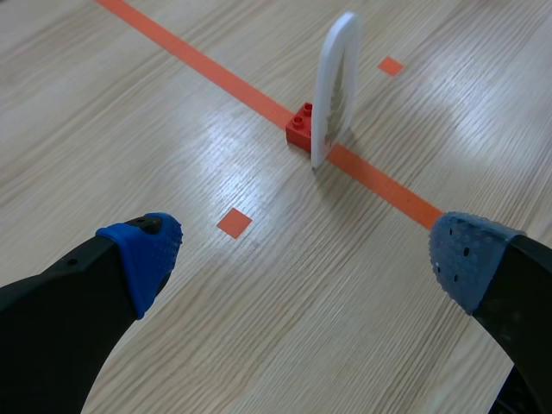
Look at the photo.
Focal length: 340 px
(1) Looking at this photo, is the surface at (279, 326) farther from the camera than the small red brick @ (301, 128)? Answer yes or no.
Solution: No
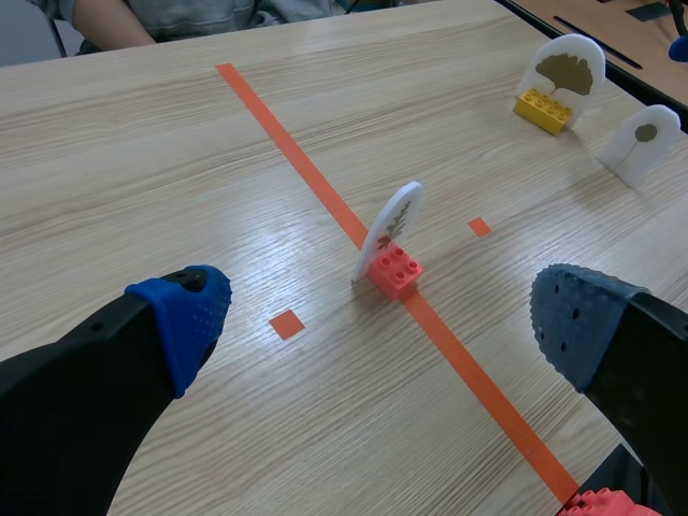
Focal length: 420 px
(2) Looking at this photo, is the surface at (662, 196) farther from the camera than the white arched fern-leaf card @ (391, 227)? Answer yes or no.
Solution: Yes
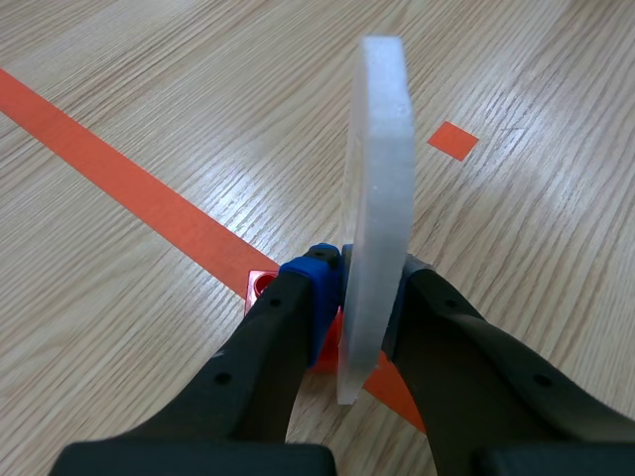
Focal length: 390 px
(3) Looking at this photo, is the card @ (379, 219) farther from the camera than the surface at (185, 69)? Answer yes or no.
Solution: No
